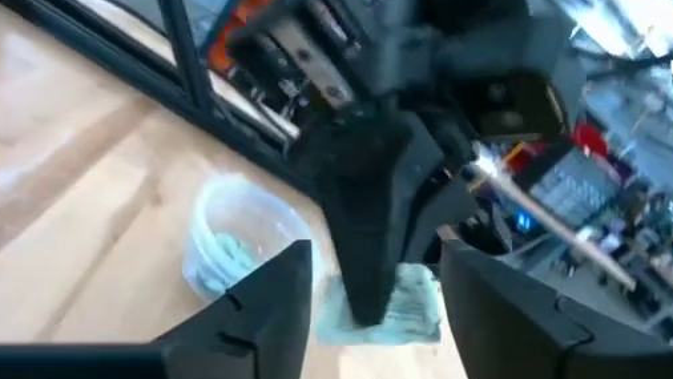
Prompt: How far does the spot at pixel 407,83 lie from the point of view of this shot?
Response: approx. 18.6cm

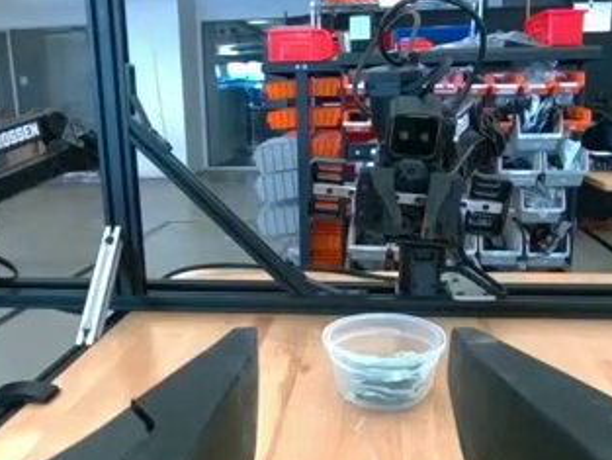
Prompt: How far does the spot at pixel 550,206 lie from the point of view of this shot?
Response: approx. 215.8cm

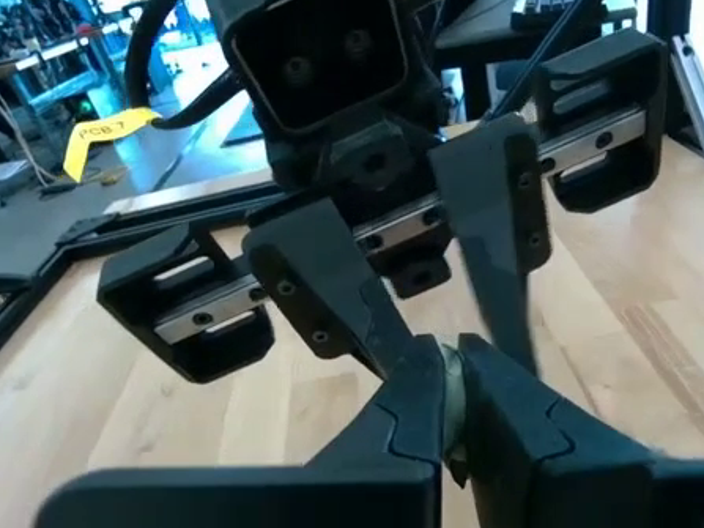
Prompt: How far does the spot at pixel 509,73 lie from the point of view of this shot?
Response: approx. 92.1cm

